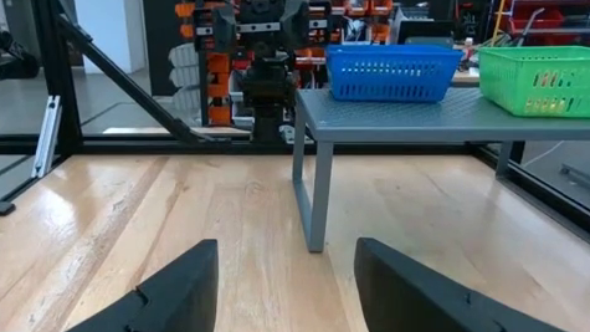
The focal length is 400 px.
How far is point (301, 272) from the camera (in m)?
0.39
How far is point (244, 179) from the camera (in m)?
0.62
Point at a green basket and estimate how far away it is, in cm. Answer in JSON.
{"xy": [560, 78], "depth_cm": 37.2}
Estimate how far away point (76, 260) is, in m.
0.42
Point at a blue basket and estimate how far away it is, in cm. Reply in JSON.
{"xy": [394, 72], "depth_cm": 45.3}
